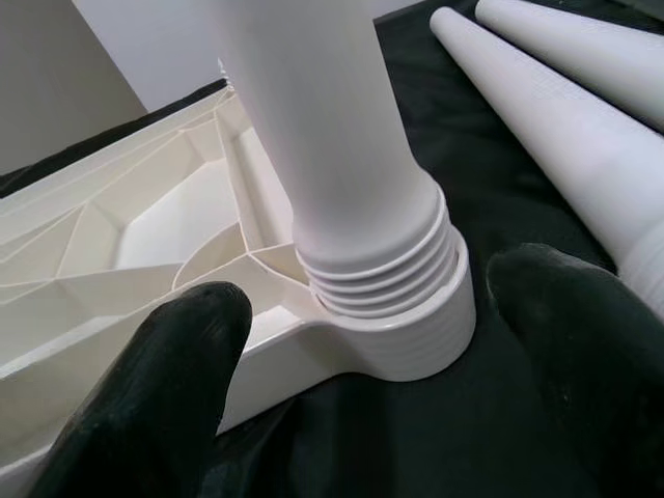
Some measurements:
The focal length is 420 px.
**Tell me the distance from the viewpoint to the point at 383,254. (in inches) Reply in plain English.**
From the viewpoint of this photo, the point at 383,254 is 5 in away.

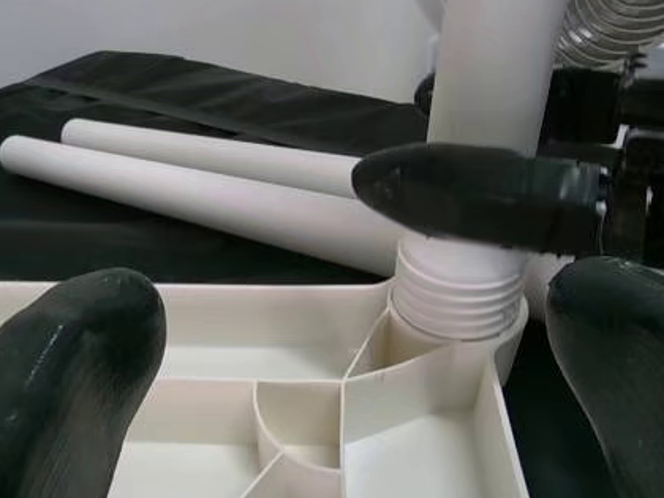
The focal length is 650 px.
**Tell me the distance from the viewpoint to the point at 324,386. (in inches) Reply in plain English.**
From the viewpoint of this photo, the point at 324,386 is 8 in away.

